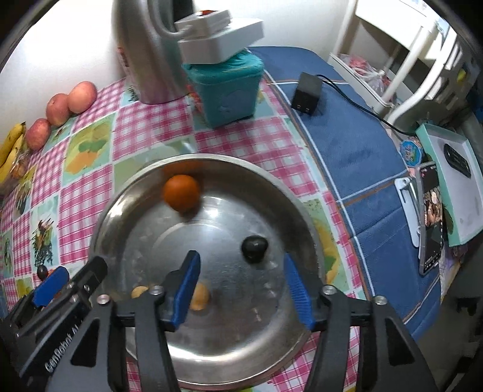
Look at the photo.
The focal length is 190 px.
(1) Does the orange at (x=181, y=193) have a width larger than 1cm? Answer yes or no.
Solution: yes
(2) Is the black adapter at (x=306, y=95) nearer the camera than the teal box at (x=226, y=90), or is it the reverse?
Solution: teal box
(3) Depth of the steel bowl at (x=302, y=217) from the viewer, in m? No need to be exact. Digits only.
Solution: 0.16
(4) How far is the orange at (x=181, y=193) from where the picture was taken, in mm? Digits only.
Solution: 161
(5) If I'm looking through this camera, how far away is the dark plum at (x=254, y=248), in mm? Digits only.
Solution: 162
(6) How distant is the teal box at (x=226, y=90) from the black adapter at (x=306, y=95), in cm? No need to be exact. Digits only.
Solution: 12
